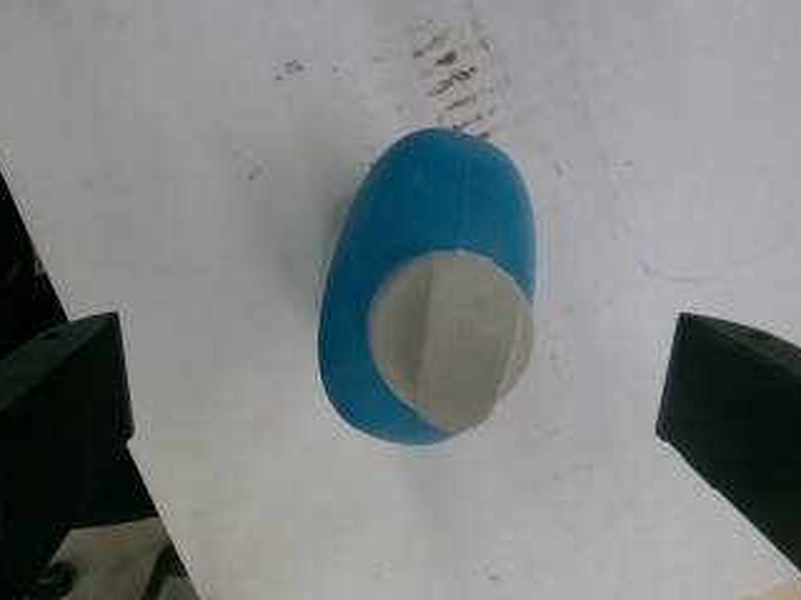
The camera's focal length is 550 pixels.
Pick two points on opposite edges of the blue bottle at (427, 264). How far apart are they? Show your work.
Physical size ~ 8.1 cm
Opposite edges: (421, 444), (433, 131)
Size in pixels = sqrt((433 - 421)**2 + (444 - 131)**2) = 313 px
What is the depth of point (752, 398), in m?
0.078
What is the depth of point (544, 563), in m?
0.313
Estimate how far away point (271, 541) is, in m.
0.305
